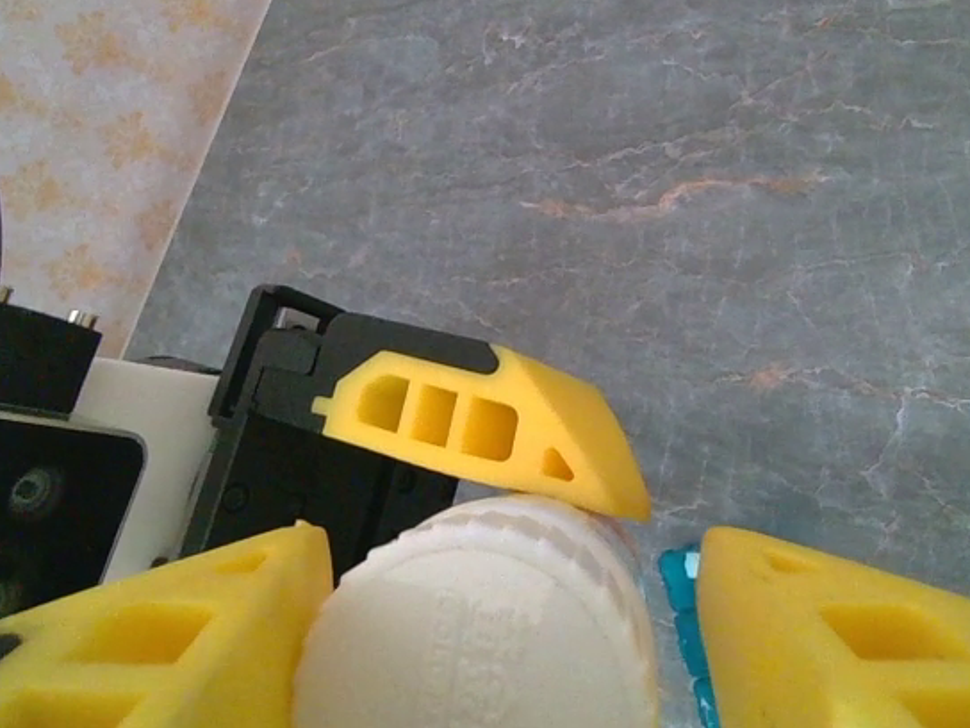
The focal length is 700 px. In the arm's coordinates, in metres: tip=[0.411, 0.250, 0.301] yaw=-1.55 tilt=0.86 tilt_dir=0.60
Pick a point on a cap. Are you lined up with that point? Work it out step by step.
Cap: pixel (473, 616)
Going straight down, the gripper lands at: (518, 559)
Offset right in the image ≈ 0.001 m
Offset up in the image ≈ -0.004 m
Image right, in the arm's axes = (cos(yaw), sin(yaw)) = (cos(-1.55), sin(-1.55)) = (0.021, -1.000)
Image up, in the arm's axes = (-sin(yaw), cos(yaw)) = (1.000, 0.021)
Move = offset right · image right + offset up · image up = 0.001 · (0.021, -1.000) + (-0.004) · (1.000, 0.021) = (-0.004, -0.001) m
New position = tip + move = (0.411, 0.250) + (-0.004, -0.001) = (0.407, 0.249) m
Length of the move = √((-0.004)² + (-0.001)²) = 0.004 m
Lined up (within 0.02 m)? 0.004 < 0.02, so yes
